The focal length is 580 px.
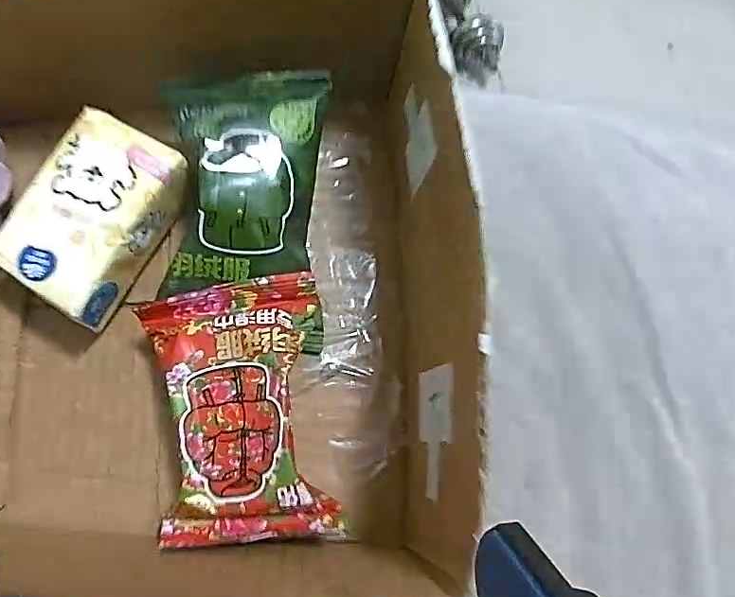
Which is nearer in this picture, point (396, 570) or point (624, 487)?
point (396, 570)

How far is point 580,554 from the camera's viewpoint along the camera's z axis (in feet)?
0.922

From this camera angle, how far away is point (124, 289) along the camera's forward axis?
27.9 cm

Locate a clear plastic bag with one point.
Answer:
(350, 305)

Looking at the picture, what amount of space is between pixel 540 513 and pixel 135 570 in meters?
0.202

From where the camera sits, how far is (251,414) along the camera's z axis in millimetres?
254

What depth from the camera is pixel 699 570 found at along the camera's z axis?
11.28 inches

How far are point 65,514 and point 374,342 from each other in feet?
0.596

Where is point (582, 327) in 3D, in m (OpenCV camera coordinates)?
(0.124, 0.014, 0.319)

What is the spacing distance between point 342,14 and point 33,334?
0.230 meters

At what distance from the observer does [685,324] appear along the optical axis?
331mm

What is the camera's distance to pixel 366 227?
1.030 ft

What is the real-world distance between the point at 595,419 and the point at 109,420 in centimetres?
26.0

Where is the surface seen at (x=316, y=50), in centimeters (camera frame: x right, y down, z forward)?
(-2.1, -12.9, 28.4)

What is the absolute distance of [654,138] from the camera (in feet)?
1.220

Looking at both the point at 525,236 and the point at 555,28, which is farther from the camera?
the point at 555,28

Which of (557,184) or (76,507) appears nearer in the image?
(76,507)

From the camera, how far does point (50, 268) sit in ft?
0.790
